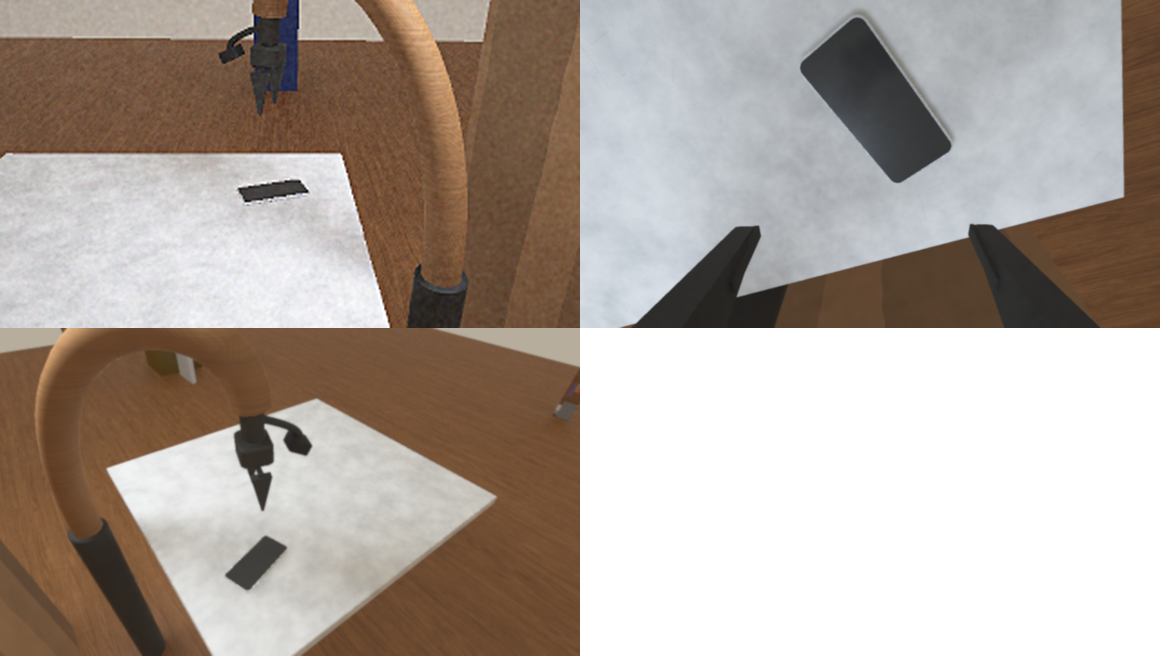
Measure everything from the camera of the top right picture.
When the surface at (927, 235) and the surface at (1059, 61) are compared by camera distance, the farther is the surface at (927, 235).
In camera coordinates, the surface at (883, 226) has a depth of 0.36 m.
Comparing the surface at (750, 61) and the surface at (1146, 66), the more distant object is the surface at (1146, 66).
